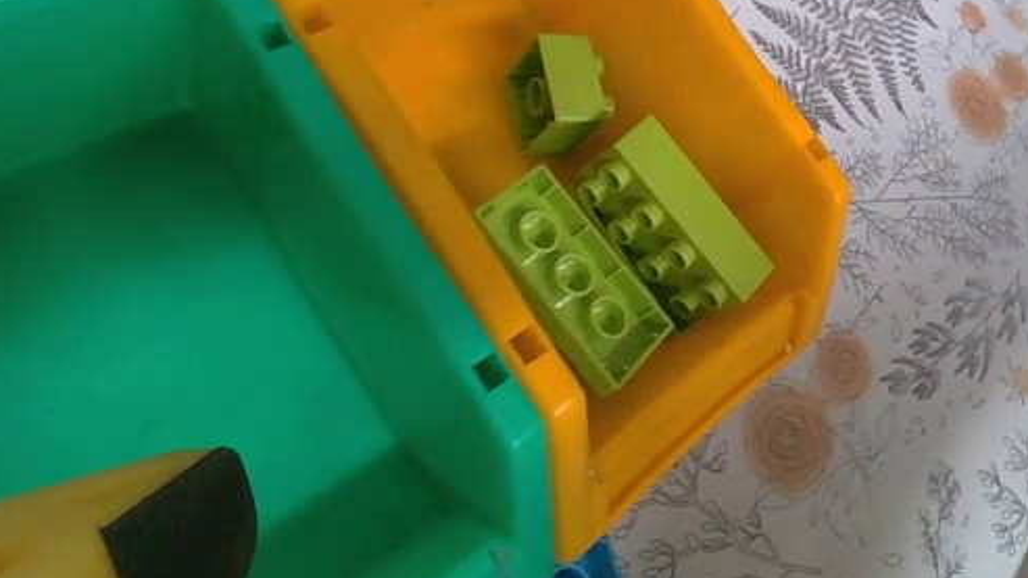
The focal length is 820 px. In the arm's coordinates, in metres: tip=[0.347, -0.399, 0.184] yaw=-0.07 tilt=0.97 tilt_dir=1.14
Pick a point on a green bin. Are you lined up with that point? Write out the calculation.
Green bin: at (103, 230)
Going straight down, the gripper lands at: (378, 531)
Offset right in the image: about -0.083 m
Offset up in the image: about 0.073 m
Image right, in the arm's axes = (cos(yaw), sin(yaw)) = (cos(-0.07), sin(-0.07)) = (0.998, -0.070)
Image up, in the arm's axes = (-sin(yaw), cos(yaw)) = (0.070, 0.998)
Move = offset right * image right + offset up * image up = -0.083 * (0.998, -0.070) + 0.073 * (0.070, 0.998) = (-0.078, 0.079) m
Goal = tip + move = (0.347, -0.399) + (-0.078, 0.079) = (0.269, -0.320) m
Length of the move = sqrt((-0.078)^2 + 0.079^2) = 0.111 m
Lined up (within 0.02 m)? 0.111 >= 0.02, so no
